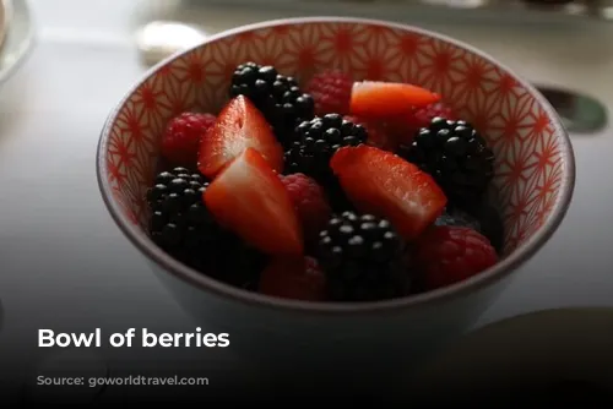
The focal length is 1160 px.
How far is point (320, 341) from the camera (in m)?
0.271
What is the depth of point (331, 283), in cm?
27.1
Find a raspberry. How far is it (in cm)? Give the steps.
Location: (453, 255)
Endpoints: (415, 261), (493, 247)
Size in pixels = sqrt((493 - 415)^2 + (261 - 247)^2) = 79 px
True size: about 1.9 cm
Depth = focal length * true size / size in pixels = 1160 * 1.9 / 79 = 27.9 cm
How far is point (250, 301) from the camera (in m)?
0.262
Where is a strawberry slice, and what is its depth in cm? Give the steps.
Location: (389, 187)
Endpoints: (335, 154), (437, 217)
Size in pixels = sqrt((437 - 335)^2 + (217 - 154)^2) = 120 px
True size: about 3.0 cm
Depth = focal length * true size / size in pixels = 1160 * 3.0 / 120 = 29.0 cm
